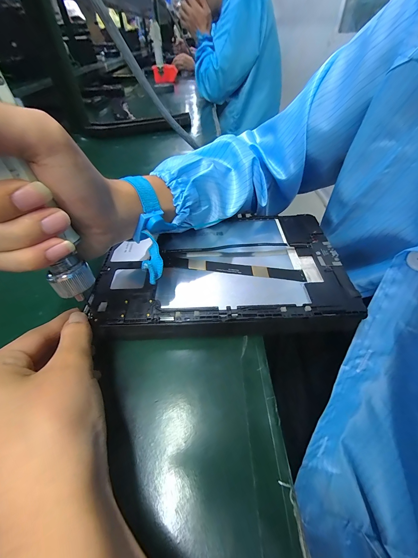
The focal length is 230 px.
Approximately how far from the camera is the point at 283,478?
14.3 cm

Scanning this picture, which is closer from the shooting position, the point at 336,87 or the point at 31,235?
the point at 31,235

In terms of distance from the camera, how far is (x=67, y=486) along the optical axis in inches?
3.47

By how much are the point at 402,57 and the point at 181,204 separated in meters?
0.20

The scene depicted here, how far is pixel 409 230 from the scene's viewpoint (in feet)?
0.60

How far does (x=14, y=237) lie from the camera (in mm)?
123

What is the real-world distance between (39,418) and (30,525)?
36 millimetres

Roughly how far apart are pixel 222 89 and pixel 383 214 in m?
0.92

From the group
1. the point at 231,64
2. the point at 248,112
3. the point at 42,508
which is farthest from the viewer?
the point at 248,112

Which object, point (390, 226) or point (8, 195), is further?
point (390, 226)

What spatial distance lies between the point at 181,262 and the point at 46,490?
185mm

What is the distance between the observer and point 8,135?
0.11 m

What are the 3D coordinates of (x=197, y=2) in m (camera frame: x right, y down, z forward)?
(-0.042, -1.031, 0.867)

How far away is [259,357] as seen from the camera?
0.640ft

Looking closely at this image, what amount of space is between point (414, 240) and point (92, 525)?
252 millimetres

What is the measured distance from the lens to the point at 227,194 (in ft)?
0.88

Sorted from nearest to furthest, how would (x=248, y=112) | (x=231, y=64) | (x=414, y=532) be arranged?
1. (x=414, y=532)
2. (x=231, y=64)
3. (x=248, y=112)

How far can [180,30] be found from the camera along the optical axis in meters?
1.82

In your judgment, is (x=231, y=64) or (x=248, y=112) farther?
(x=248, y=112)

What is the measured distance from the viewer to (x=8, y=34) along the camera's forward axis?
55.87 inches

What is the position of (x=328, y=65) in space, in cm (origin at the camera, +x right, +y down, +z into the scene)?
(11.7, -20.8, 22.6)

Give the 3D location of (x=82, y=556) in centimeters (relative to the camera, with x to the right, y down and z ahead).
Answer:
(-4.2, 9.2, 7.7)
